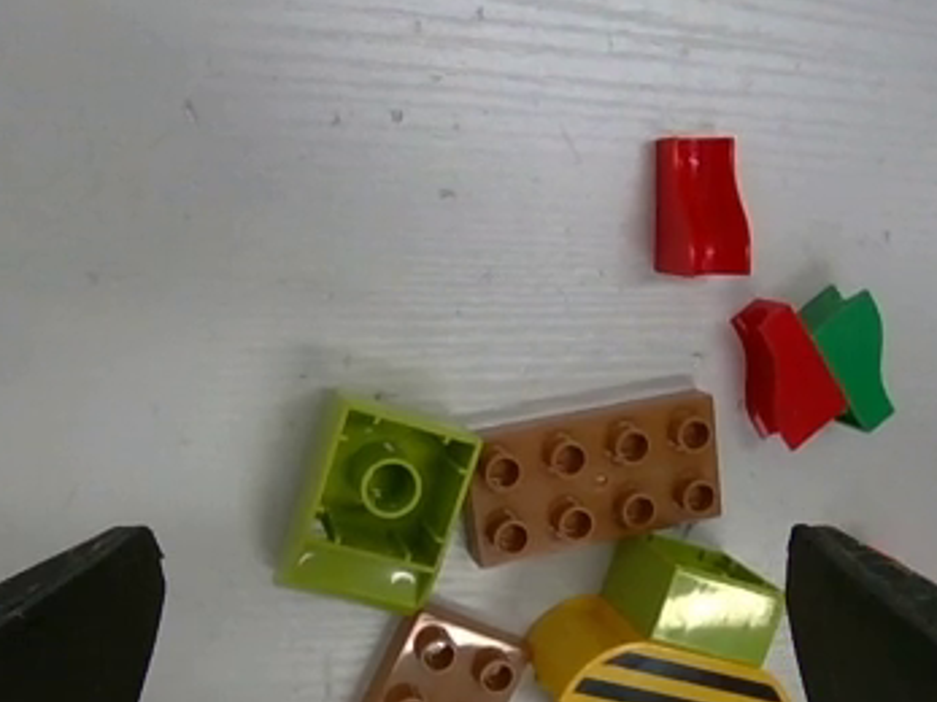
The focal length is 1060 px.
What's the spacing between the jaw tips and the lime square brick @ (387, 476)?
around 9 centimeters
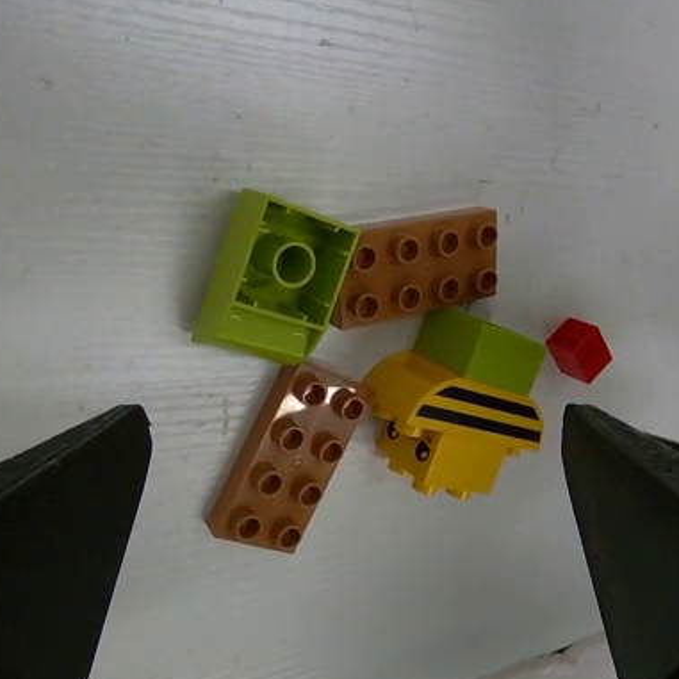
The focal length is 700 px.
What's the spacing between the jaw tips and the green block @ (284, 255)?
around 7 centimeters
